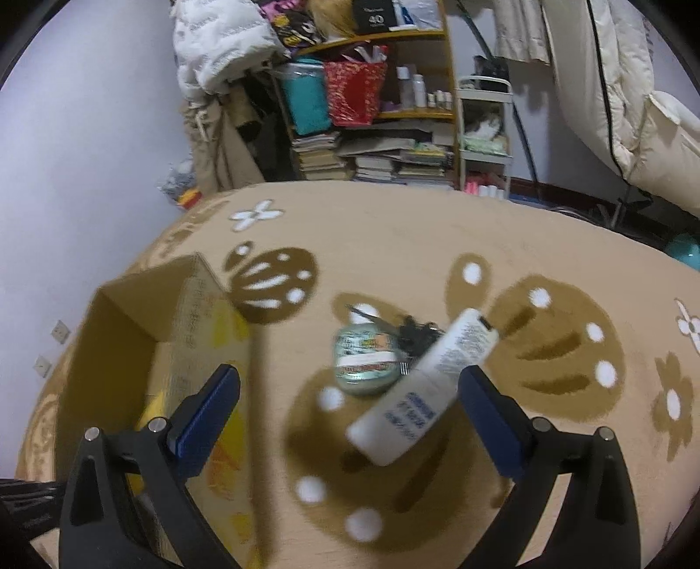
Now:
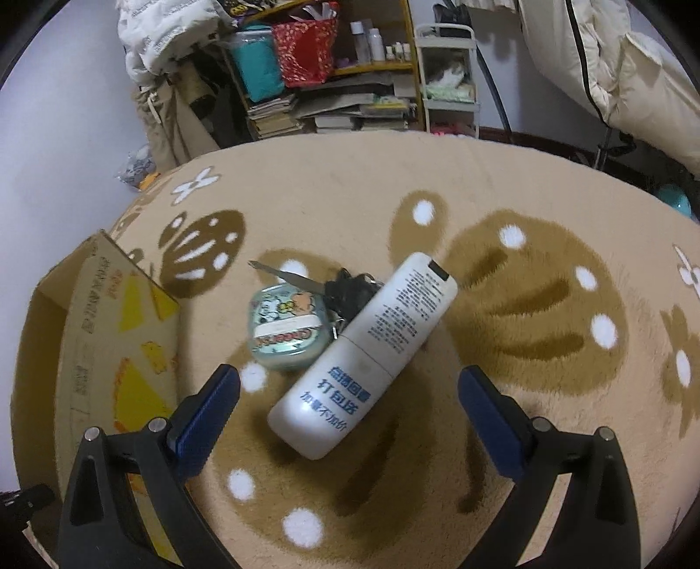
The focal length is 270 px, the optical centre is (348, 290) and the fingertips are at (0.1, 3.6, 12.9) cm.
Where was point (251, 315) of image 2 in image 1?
[334, 347]
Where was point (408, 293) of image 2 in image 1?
[463, 340]
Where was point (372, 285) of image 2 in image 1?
[434, 331]
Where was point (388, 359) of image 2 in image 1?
[448, 387]
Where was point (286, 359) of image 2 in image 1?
[368, 385]
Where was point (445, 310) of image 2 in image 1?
[488, 354]
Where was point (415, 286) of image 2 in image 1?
[469, 335]
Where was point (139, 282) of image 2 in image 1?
[225, 306]
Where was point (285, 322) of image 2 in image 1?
[367, 356]
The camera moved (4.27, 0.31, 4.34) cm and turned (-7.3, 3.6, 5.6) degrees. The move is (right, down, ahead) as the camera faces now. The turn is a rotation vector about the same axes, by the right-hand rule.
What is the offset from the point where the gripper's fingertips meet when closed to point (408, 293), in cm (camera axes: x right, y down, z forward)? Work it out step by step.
Match in image 1: (463, 340)
Lens distortion: too large to triangulate
Depth by eye ~ 15.1 cm
Right of the camera = (x - centre x) * depth / focal length = (408 - 348) * 15.1 / 270 = 3.4 cm
Down from the camera = (y - centre y) * depth / focal length = (293 - 290) * 15.1 / 270 = 0.2 cm
From the fingertips = (right, down, depth) - fingertips = (3.4, 0.2, 15.1) - (0.1, 3.6, 12.9) = (3.3, -3.4, 2.2) cm
If I closed now, would that point be between the fingertips? no
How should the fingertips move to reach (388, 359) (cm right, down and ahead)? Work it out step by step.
Match in image 1: (448, 387)
Lens distortion: too large to triangulate
Depth by eye ~ 13.6 cm
Right of the camera ~ 2.1 cm
Down from the camera ~ 3.6 cm
From the fingertips = (right, down, depth) - fingertips = (2.1, 3.6, 13.6) - (0.1, 3.6, 12.9) = (2.0, 0.0, 0.7) cm
If I closed now, would that point be between the fingertips? maybe
